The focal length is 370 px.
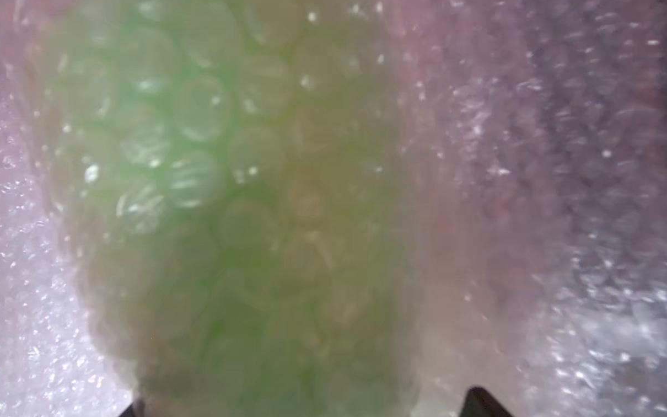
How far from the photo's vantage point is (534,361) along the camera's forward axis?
161 millimetres

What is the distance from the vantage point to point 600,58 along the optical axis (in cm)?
14.7

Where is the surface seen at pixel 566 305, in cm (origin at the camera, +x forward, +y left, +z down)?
(15.7, -9.3, 3.6)

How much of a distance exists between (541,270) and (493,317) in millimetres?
26

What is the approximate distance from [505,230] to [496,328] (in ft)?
0.126

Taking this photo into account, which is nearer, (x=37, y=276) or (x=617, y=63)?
(x=617, y=63)

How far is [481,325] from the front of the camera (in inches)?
6.34

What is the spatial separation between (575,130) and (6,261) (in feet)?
0.874

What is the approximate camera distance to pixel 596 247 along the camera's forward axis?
15.3 cm

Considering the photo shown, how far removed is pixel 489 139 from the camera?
156mm

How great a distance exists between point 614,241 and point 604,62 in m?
0.064

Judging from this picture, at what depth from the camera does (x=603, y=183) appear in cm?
15.1

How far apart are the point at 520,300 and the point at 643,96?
0.085 m

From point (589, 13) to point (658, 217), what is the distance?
0.076m

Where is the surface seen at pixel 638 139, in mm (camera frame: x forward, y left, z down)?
(148, -114, -24)

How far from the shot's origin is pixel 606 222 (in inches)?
5.99

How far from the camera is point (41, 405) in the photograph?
180 mm

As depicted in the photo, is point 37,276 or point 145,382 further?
point 37,276

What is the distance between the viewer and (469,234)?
160mm

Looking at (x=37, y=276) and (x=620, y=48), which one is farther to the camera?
(x=37, y=276)

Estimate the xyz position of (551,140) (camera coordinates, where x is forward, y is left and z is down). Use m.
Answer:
(0.153, -0.085, -0.025)
